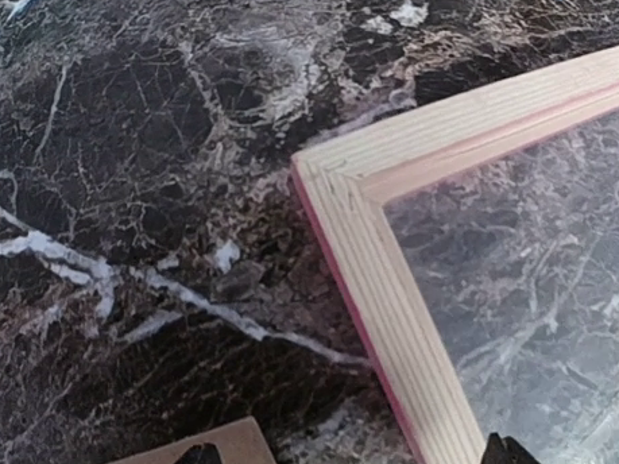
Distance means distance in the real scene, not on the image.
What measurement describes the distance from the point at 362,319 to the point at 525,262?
6.2 cm

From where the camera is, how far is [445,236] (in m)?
0.14

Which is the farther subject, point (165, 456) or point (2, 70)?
point (2, 70)

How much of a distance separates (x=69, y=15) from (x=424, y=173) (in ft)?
0.48

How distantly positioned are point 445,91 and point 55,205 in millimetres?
138

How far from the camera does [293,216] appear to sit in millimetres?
140

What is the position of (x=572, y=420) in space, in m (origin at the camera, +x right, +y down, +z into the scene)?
(0.088, 0.065, 0.131)

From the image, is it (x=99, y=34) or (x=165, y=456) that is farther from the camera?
(x=99, y=34)

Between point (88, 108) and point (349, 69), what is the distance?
91 mm

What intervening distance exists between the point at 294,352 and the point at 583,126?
13.2cm

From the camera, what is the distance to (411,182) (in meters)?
0.14

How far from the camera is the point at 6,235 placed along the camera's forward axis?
13.6cm

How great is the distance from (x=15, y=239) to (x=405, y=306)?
0.417ft

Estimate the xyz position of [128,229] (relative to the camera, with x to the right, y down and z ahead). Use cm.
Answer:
(-5.7, 0.0, 13.8)

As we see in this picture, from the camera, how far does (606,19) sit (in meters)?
0.16

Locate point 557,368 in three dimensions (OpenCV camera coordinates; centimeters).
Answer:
(8.2, 4.6, 13.4)

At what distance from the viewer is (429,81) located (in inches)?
5.91

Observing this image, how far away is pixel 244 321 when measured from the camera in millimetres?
134

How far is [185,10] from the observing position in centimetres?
15.2

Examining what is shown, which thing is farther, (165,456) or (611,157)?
(611,157)

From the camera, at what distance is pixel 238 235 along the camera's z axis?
0.455 ft
